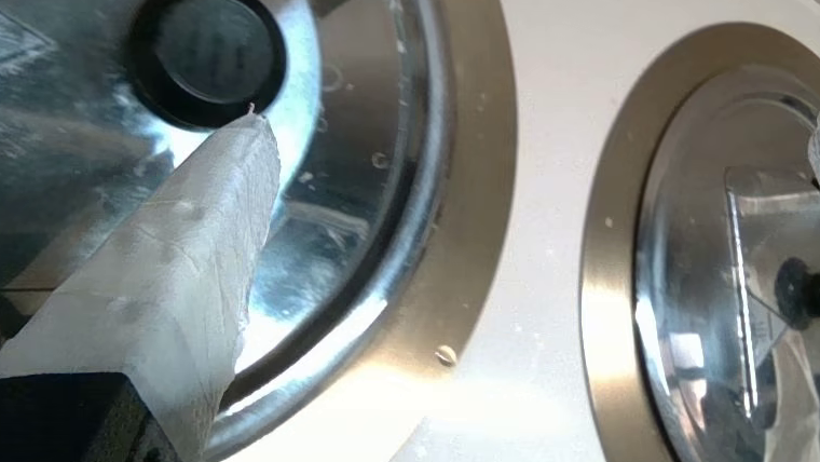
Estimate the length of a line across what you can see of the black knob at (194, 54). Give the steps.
Physical size ≈ 4.8 cm
Edges: (127, 79), (277, 25)
Size in pixels = √((277 − 127)² + (79 − 25)²) = 159 px
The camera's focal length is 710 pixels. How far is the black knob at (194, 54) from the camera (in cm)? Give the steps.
Distance = focal length × physical size / size in pixels = 710 × 4.8 / 159 = 21.4 cm
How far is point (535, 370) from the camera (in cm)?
28.7
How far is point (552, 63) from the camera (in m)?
0.314
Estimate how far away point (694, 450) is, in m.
0.324
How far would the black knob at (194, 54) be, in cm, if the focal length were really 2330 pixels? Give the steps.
Distance = focal length × physical size / size in pixels = 2330 × 4.8 / 159 = 70.3 cm
